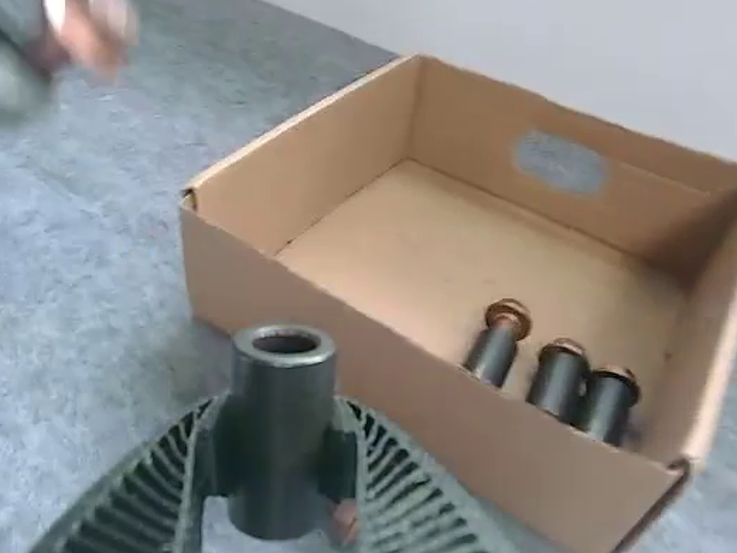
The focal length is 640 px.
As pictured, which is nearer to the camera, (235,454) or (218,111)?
(235,454)

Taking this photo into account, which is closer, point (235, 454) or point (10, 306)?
point (235, 454)

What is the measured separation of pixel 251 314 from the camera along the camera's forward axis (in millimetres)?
236

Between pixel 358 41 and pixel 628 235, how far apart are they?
27.9 centimetres

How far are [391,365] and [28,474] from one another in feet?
0.413

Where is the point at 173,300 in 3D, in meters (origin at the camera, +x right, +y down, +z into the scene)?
(-0.085, 0.010, 0.278)

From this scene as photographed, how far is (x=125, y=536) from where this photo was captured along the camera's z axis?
0.277 feet

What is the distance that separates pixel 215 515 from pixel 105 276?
0.421ft

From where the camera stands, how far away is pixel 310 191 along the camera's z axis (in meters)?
0.300

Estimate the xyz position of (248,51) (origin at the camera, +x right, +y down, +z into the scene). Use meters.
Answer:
(-0.089, -0.166, 0.476)

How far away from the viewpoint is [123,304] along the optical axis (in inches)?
10.75

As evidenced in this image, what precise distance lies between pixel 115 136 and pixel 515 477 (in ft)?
0.950

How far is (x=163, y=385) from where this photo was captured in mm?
244

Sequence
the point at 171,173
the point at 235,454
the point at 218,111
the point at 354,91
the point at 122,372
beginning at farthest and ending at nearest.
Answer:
1. the point at 218,111
2. the point at 171,173
3. the point at 354,91
4. the point at 122,372
5. the point at 235,454

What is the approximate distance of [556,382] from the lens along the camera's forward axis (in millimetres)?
244

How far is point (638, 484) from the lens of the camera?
0.180 metres

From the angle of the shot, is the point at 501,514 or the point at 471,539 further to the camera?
the point at 501,514

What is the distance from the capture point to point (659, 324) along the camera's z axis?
0.995 feet

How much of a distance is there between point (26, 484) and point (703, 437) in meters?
0.205

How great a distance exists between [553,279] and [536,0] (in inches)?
8.28

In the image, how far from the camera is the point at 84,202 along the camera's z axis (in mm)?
319

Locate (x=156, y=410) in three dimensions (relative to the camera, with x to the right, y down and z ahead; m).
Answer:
(-0.079, 0.050, 0.235)

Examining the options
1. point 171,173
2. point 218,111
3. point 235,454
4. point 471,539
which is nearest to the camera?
point 471,539
